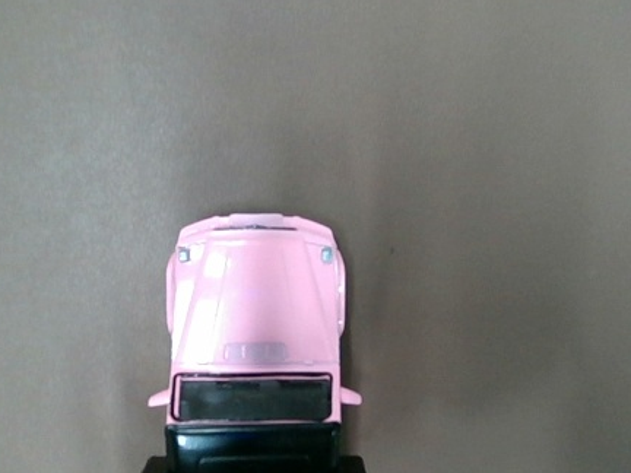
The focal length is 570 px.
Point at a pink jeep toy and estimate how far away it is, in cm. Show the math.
Pixel: (257, 281)
Endpoints: (251, 214), (255, 422)
Size in the image = √((255 - 251)² + (422 - 214)²) = 208 px
Real size ≈ 5.6 cm
Depth = focal length · real size / size in the image = 570 · 5.6 / 208 = 15.3 cm
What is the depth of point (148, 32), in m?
0.175
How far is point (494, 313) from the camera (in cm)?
18.9
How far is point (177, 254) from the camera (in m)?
0.156
